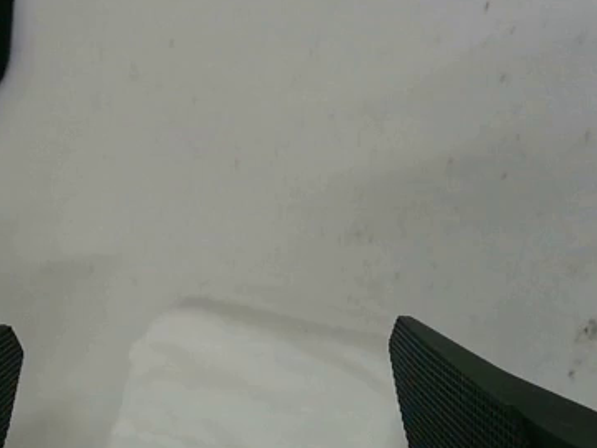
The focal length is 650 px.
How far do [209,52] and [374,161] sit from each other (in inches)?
6.53

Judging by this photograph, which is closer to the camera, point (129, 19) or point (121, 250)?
point (121, 250)

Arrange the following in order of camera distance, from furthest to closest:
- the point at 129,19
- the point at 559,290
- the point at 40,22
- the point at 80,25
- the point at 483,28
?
the point at 40,22, the point at 80,25, the point at 129,19, the point at 483,28, the point at 559,290

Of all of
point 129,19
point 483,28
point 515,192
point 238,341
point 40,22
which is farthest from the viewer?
point 40,22

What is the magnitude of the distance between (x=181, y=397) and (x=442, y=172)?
0.177 m

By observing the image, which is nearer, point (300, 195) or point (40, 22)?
point (300, 195)

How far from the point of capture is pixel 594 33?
289 mm

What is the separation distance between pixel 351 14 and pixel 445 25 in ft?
0.200

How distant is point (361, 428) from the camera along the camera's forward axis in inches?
11.45

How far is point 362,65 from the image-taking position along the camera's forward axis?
0.359 meters

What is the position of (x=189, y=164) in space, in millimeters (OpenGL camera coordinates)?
(-73, 39, -427)

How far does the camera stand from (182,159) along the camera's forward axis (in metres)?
0.432

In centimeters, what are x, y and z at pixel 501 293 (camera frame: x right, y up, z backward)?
(8.5, -3.0, -28.4)

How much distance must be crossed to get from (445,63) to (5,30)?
19.68 inches

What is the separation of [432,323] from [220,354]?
113 mm

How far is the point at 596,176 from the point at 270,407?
17.6cm

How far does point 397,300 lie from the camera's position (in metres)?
0.312

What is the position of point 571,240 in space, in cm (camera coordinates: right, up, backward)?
(10.8, -0.7, -27.3)

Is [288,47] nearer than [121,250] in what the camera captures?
Yes

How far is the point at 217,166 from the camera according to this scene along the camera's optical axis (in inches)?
16.12

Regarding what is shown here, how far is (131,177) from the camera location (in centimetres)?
46.2

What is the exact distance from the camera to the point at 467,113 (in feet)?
1.035

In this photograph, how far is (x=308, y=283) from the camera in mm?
345
